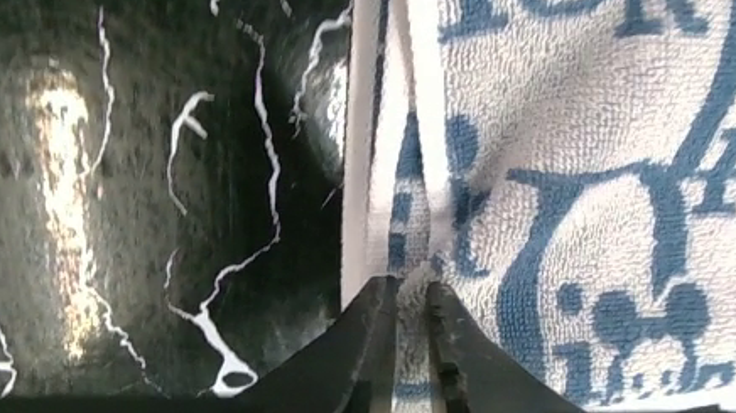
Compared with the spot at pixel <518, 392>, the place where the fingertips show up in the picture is higher.
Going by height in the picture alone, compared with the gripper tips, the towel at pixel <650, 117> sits higher.
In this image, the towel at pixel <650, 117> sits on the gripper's right.
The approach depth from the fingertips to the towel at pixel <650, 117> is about 3 centimeters.
